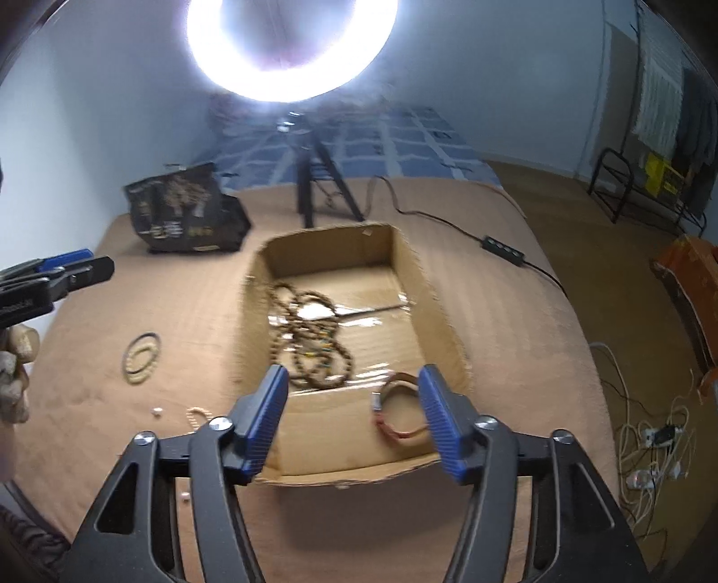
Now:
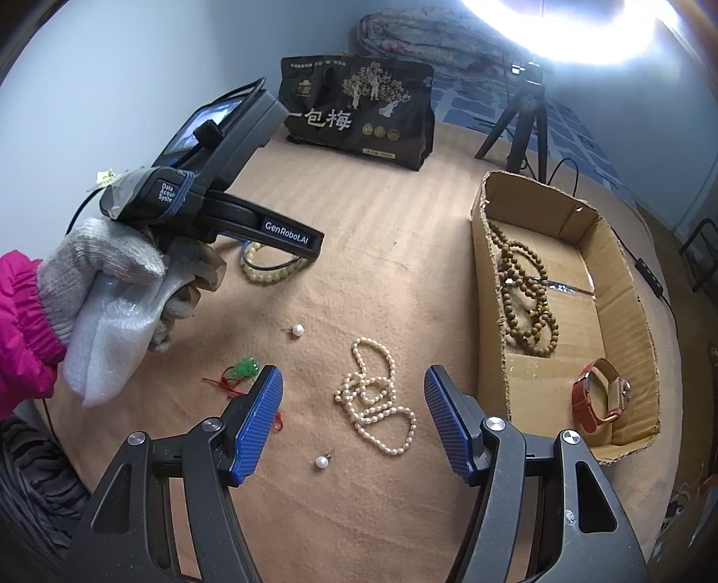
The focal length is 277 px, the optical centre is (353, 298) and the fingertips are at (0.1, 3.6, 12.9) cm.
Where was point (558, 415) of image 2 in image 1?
[359, 437]
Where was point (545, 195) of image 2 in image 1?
[325, 237]
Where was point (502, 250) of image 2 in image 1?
[284, 307]
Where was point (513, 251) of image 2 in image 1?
[303, 300]
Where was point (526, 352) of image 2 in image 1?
[315, 388]
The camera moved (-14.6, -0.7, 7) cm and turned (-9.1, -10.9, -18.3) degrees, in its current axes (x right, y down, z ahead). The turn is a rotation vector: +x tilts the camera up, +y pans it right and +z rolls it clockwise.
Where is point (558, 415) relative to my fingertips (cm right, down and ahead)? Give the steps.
Same point in image 1: (359, 437)
Lens distortion: too large to triangulate
Depth by eye ~ 15.7 cm
Right of the camera ~ 15.9 cm
Down from the camera ~ 9.2 cm
From the fingertips = (right, down, depth) - fingertips = (15.9, 9.2, 15.7) - (0.1, 3.6, 12.9) = (15.8, 5.6, 2.8) cm
Between the fingers? no
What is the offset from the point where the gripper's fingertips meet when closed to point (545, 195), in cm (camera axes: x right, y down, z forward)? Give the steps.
Same point in image 1: (325, 237)
Lens distortion: too large to triangulate
Depth by eye ~ 22.8 cm
Right of the camera ~ 20.4 cm
Down from the camera ~ -10.9 cm
From the fingertips = (right, down, depth) - fingertips = (20.4, -10.9, 22.8) - (0.1, 3.6, 12.9) = (20.3, -14.5, 9.9) cm
Between the fingers? no
